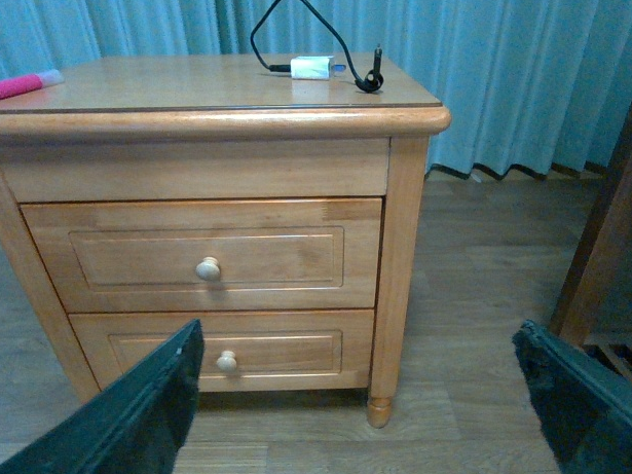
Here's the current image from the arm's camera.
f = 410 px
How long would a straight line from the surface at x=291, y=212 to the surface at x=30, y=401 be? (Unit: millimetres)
Looks like 607 millimetres.
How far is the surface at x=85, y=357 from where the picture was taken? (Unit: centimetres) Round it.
55 centimetres.
